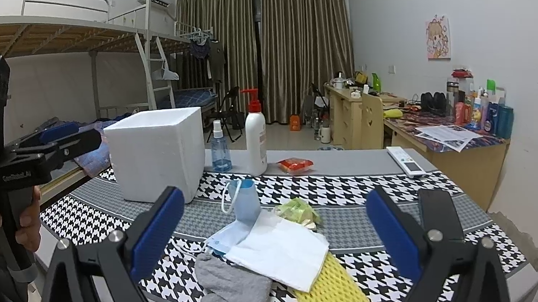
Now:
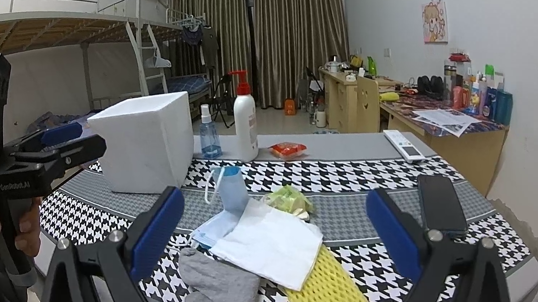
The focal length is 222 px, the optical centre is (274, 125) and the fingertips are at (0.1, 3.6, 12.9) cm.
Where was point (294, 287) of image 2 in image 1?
[303, 288]
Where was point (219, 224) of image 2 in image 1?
[232, 233]
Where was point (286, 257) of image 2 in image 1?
[295, 261]
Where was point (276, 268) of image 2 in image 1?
[286, 272]
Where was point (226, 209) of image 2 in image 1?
[238, 219]
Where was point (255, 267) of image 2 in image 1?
[267, 271]
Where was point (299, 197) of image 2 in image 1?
[307, 208]
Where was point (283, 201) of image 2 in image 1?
[292, 212]
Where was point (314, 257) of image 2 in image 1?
[321, 262]
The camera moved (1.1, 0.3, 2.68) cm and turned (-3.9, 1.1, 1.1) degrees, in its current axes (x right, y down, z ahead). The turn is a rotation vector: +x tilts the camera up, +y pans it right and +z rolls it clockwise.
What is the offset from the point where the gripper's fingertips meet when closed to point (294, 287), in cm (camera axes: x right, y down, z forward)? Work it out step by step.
Same point in image 1: (303, 288)
Lens distortion: too large to triangulate
Estimated depth ≈ 17.2 cm
Right of the camera ≈ 2.0 cm
Down from the camera ≈ 15.7 cm
From the fingertips = (right, down, depth) − fingertips = (2.0, 15.7, 17.2) − (0.1, 3.6, 12.9) = (1.9, 12.1, 4.3) cm
Would the fingertips close on that exact spot? no
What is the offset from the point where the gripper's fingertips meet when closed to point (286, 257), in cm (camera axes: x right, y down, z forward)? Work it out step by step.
Same point in image 1: (295, 261)
Lens distortion: too large to triangulate
Estimated depth ≈ 21.0 cm
Right of the camera ≈ 1.2 cm
Down from the camera ≈ 14.3 cm
From the fingertips = (right, down, depth) − fingertips = (1.2, 14.3, 21.0) − (0.1, 3.6, 12.9) = (1.1, 10.7, 8.1) cm
Would the fingertips close on that exact spot? no
